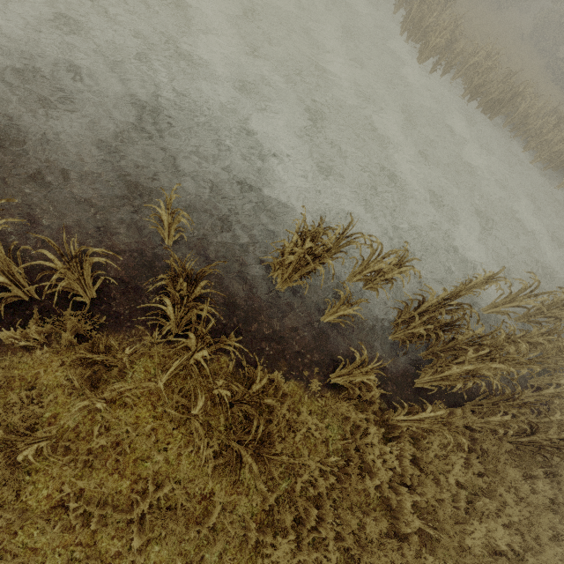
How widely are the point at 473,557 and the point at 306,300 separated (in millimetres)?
5227

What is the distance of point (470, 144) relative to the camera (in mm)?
12844

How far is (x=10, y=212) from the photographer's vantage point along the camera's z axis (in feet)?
15.0

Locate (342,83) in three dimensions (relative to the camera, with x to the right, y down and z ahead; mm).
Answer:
(2318, -7630, 10828)

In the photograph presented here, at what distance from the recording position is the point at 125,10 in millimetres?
7789

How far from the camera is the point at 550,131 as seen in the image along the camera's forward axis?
13.7 metres

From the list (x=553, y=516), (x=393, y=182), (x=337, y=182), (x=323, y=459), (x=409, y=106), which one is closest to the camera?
(x=323, y=459)

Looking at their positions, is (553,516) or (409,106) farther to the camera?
(409,106)

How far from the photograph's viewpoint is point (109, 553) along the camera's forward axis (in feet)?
11.3

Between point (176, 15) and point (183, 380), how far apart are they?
35.0ft

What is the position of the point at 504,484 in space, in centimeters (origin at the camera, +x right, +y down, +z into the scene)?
(435, 395, 551)

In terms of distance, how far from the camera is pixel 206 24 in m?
9.02

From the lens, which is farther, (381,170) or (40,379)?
(381,170)

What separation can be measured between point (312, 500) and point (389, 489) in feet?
4.28

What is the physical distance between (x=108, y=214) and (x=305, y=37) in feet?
36.7

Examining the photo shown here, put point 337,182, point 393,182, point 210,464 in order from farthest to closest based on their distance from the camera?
1. point 393,182
2. point 337,182
3. point 210,464

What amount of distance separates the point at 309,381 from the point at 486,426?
3814 millimetres

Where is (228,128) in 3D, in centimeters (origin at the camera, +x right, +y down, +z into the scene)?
(-140, -404, 741)

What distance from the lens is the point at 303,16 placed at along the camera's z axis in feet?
39.1

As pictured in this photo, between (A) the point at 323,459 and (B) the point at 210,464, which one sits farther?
(A) the point at 323,459

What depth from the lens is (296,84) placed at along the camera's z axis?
9594mm

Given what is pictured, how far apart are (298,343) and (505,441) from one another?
4636mm

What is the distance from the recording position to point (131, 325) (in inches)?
179
